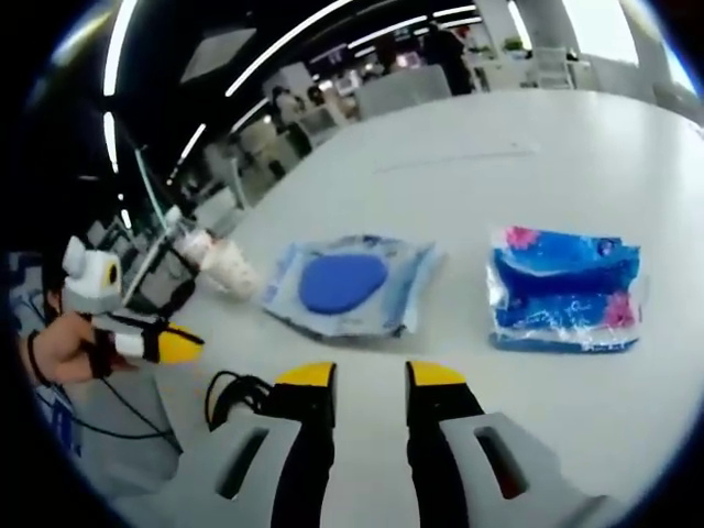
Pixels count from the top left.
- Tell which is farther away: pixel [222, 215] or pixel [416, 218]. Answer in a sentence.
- It's pixel [222, 215].
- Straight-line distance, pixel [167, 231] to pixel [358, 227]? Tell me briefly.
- Just about 50.4 cm.
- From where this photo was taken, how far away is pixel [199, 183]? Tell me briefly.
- Close to 393.0 cm.
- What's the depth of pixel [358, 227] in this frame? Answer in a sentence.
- I'd say 31.7 cm.
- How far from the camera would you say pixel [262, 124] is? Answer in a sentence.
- Its depth is about 342.2 cm.
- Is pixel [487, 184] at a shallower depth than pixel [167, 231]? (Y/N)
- Y
